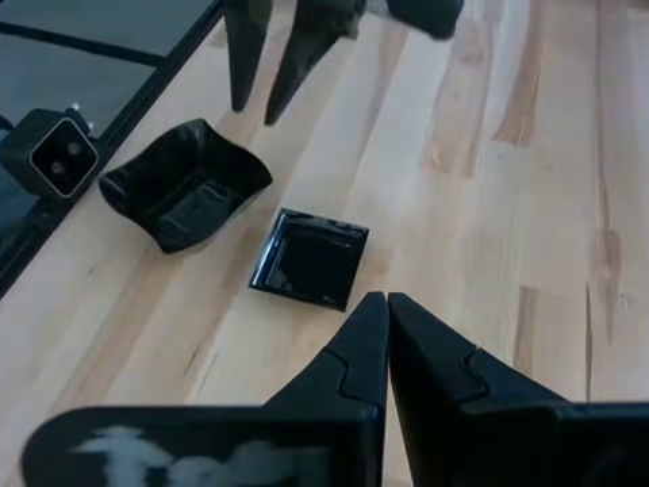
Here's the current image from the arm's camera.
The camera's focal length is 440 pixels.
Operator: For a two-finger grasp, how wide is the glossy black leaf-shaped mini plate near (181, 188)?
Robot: 8.2 cm
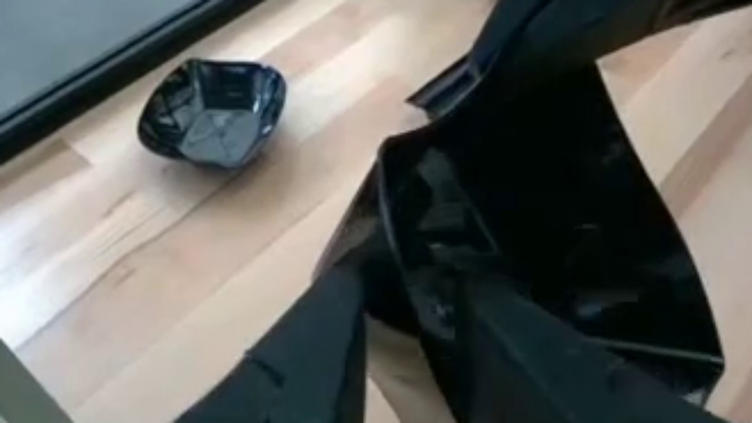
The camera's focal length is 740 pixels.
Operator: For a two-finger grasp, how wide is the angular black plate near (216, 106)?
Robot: 7.8 cm
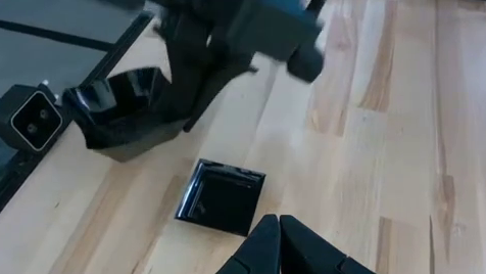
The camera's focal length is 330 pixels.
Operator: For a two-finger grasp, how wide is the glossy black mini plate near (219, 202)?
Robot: 6.2 cm
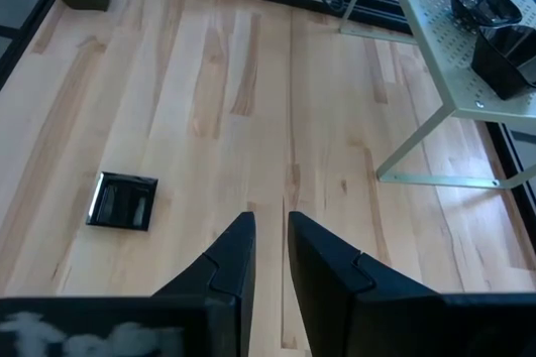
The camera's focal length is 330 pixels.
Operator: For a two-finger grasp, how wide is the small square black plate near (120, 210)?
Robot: 6.1 cm
